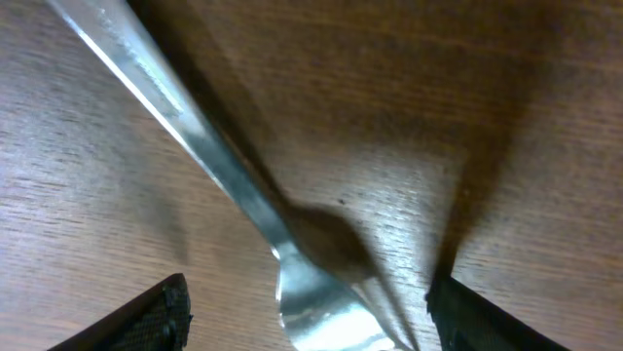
1. Give me the range from the camera to the spot at pixel x=608, y=133.
A) 148 mm
B) 70 mm
B
2. Looking at this photo, what's the depth of the spot at pixel x=121, y=83?
A) 17 mm
B) 162 mm
C) 36 mm
D) 76 mm
D
3. What's the range from the camera to the spot at pixel x=446, y=170?
A) 158 mm
B) 78 mm
B
4. How long would a straight line from the spot at pixel x=599, y=329 to the spot at pixel x=608, y=133 be?
A) 69 mm
B) 122 mm
C) 215 mm
D) 39 mm
A
5. I need to know: is the spot at pixel x=124, y=28 nearer the camera than the spot at pixel x=599, y=329 is?
A) No
B) Yes
B
6. Based on this photo, what's the distance between the spot at pixel x=124, y=28 and the spot at pixel x=567, y=193?
A) 314 mm
B) 65 mm
C) 110 mm
D) 186 mm
C
